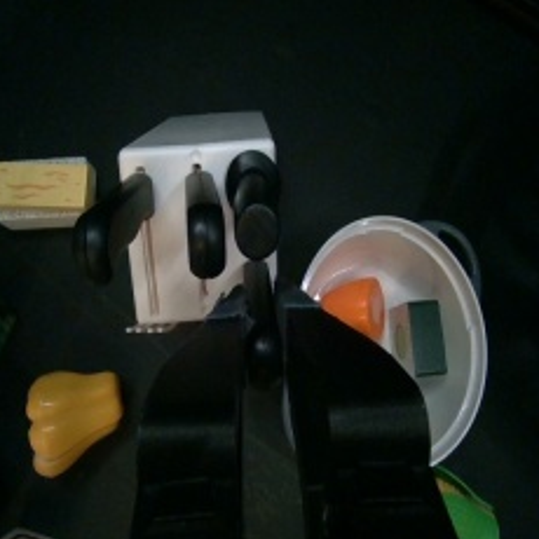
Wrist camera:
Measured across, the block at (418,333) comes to 1.4 in.
